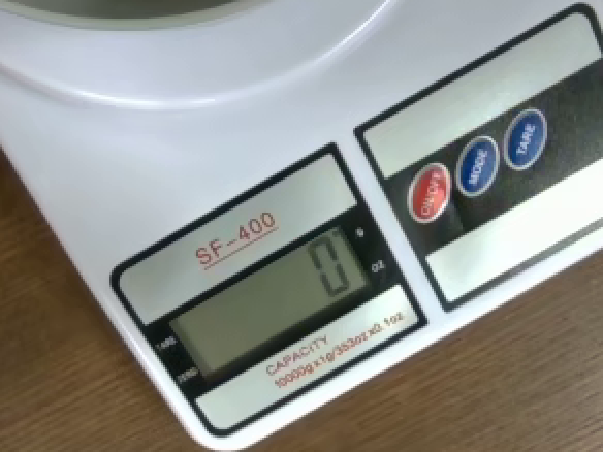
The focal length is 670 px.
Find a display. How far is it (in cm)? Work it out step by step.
Pixel: (310, 277)
Edge pixels: (186, 349), (354, 254)
Span in pixels = √((354 - 186)² + (349 - 254)²) = 193 px
Real span ≈ 5.2 cm
Distance = focal length × real span / span in pixels = 670 × 5.2 / 193 = 18.1 cm
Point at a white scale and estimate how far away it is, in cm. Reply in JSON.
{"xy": [325, 131], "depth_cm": 17.0}
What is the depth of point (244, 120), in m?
0.167
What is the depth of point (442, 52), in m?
0.168
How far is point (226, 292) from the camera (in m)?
0.178
